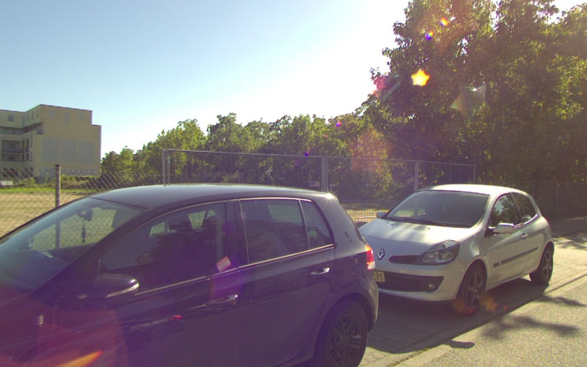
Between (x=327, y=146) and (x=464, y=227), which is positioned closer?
(x=464, y=227)

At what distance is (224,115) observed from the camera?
2595 inches

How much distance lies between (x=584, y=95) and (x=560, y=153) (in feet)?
8.63

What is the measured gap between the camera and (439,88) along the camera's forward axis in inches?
573

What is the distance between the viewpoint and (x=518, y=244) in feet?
20.0

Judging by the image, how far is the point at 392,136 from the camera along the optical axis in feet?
49.7

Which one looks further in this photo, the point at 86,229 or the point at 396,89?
the point at 396,89

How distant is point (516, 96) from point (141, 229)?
14328mm

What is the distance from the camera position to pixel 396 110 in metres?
15.6

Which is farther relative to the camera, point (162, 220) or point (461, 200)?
point (461, 200)

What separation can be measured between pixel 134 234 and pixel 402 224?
3.42m

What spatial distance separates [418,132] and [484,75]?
2788 millimetres

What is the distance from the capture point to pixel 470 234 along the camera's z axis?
210 inches

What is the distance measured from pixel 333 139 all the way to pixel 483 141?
2852 cm

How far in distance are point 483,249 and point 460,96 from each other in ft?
31.7

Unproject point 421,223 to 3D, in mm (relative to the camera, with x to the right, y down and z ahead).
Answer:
(1618, 490, 5766)

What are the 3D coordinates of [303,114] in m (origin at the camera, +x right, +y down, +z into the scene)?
(0.99, -7.16, 47.69)

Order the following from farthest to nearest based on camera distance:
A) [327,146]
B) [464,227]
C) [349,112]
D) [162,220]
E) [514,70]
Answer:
[349,112] → [327,146] → [514,70] → [464,227] → [162,220]

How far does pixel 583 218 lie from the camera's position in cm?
1841

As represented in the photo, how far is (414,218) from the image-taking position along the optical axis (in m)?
6.16

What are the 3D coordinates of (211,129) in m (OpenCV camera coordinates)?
(-12.27, -7.67, 65.34)

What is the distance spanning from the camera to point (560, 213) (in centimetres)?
1900

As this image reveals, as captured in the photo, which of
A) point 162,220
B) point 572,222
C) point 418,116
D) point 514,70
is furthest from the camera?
point 572,222
